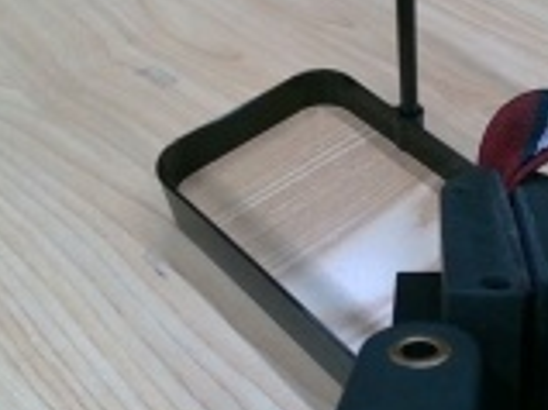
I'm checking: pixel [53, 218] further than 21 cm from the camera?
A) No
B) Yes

B) Yes

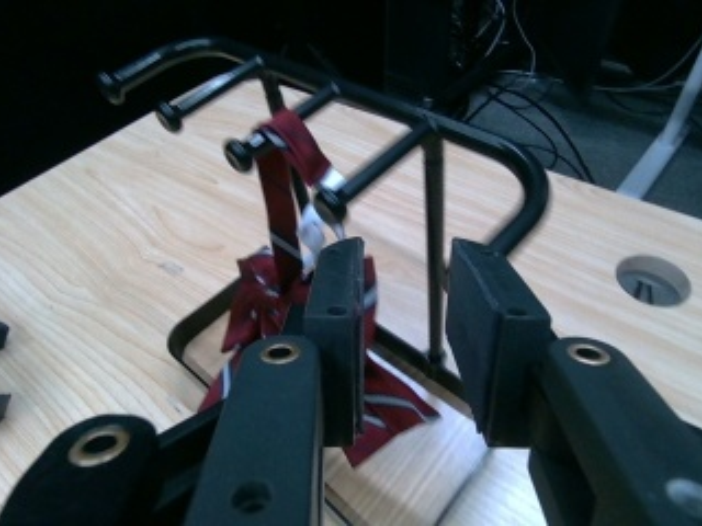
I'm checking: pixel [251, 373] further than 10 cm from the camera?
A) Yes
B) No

B) No

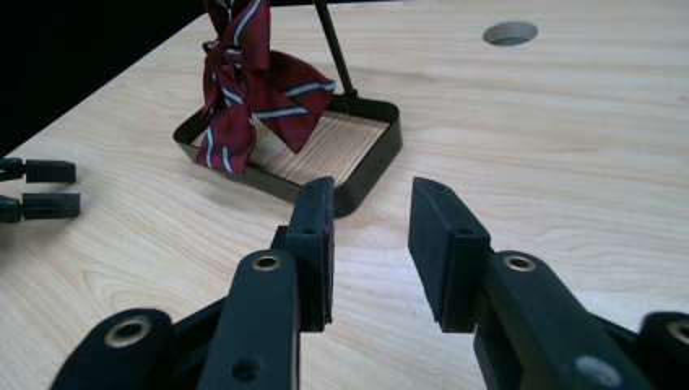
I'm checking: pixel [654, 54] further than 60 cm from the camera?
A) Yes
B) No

B) No

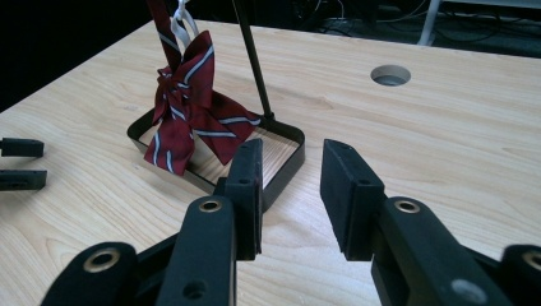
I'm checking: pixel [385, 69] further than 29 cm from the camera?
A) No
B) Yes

B) Yes

